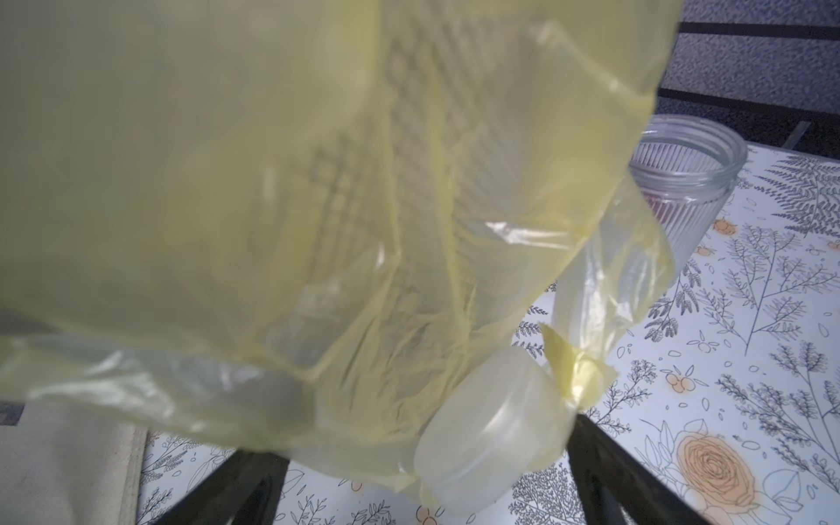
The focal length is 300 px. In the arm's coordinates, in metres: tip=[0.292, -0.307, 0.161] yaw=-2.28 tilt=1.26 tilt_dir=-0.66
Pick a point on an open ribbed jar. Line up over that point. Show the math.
Open ribbed jar: at (681, 190)
Where the gripper would land: (462, 505)
Gap right in the picture ≈ 0.156 m
Gap up in the picture ≈ 0.124 m
Picture right, in the arm's axes = (cos(yaw), sin(yaw)) = (cos(-2.28), sin(-2.28)) = (-0.651, -0.759)
Picture up, in the arm's axes = (-sin(yaw), cos(yaw)) = (0.759, -0.651)
Move = gap right * picture right + gap up * picture up = 0.156 * (-0.651, -0.759) + 0.124 * (0.759, -0.651) = (-0.007, -0.199) m
New position = tip + move = (0.292, -0.307) + (-0.007, -0.199) = (0.285, -0.506) m
Length of the move = sqrt((-0.007)^2 + (-0.199)^2) = 0.199 m
Lined up already (within 0.02 m)? 0.199 >= 0.02, so no
